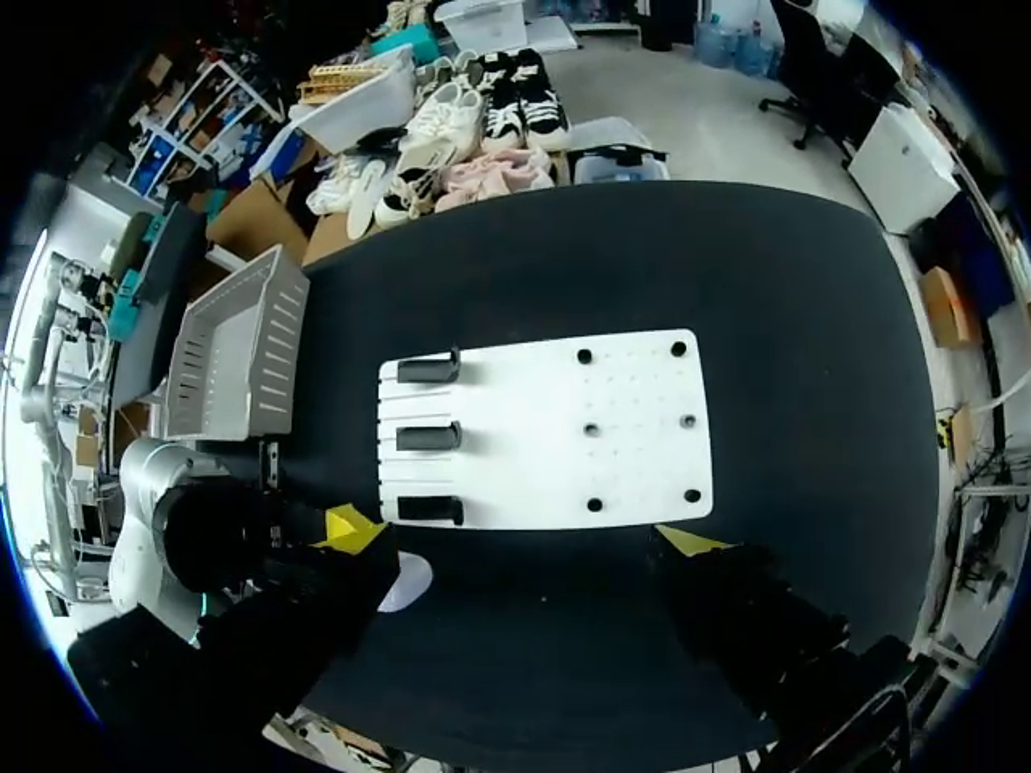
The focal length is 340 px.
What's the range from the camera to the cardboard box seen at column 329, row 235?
Approximately 72.1 centimetres
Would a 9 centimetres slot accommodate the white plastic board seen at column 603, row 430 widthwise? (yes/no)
No
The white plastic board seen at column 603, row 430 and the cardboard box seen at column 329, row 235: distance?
Approximately 87.5 centimetres
